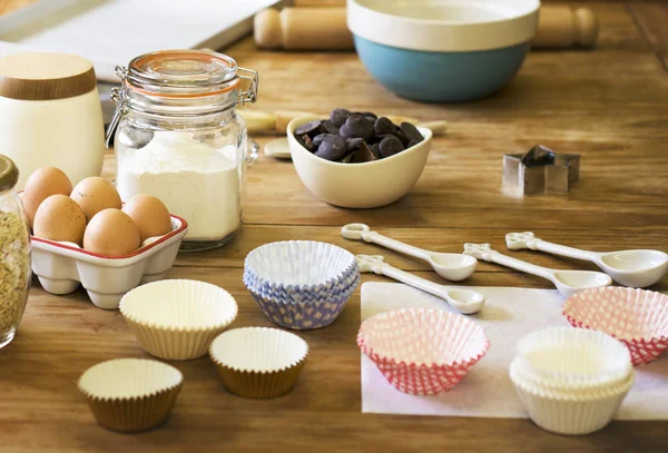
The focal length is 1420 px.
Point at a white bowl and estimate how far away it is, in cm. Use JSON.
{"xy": [359, 175], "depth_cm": 122.8}
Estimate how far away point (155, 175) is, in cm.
114.1
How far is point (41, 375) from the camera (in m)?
0.988
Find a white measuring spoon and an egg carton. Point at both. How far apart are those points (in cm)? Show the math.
White measuring spoon: at (552, 275), depth: about 111.1 cm
Egg carton: at (105, 268), depth: about 105.0 cm
Difference across the image: about 34.0 cm
Depth difference = 111.1 - 105.0 = 6.1 cm
Straight-line distance = sqrt(difference across the image^2 + depth difference^2) = sqrt(34.0^2 + 6.1^2) = 34.5 cm
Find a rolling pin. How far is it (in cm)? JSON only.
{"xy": [341, 39], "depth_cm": 180.8}
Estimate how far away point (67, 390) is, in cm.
97.3
